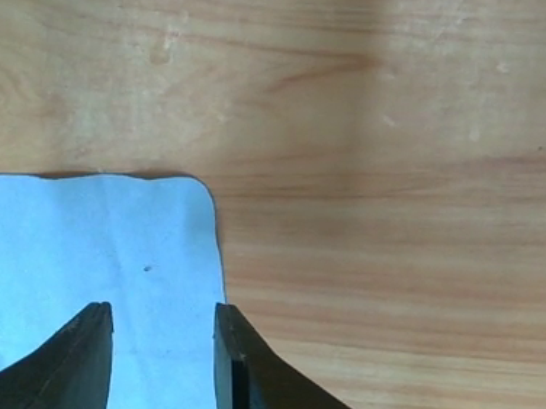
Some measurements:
farther from camera (the point at 445,77 vs the point at 321,311):
point at 321,311
how much farther the point at 522,350 is than the point at 217,12 (meters):
0.031
the point at 289,113 depth (meters):
0.158
